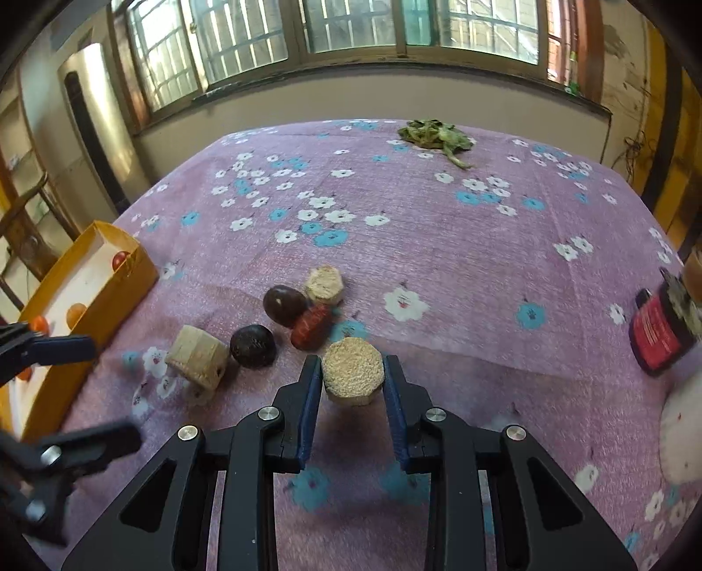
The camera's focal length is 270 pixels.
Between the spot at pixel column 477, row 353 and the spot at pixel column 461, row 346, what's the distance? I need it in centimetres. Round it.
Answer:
1 cm
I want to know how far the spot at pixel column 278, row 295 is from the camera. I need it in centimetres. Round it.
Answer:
15 cm
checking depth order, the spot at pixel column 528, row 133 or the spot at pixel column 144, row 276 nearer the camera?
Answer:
the spot at pixel column 144, row 276
